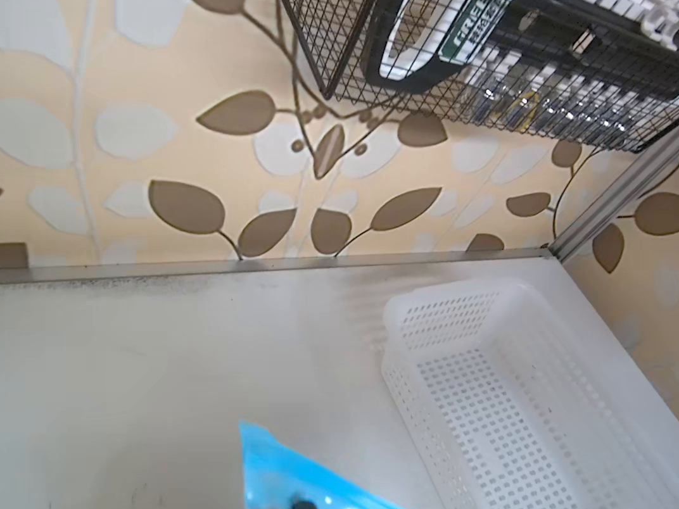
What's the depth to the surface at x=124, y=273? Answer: 535 mm
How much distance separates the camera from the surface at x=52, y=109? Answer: 379 mm
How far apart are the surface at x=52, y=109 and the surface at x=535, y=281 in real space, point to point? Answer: 788 mm
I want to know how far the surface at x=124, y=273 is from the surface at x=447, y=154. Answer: 472 mm
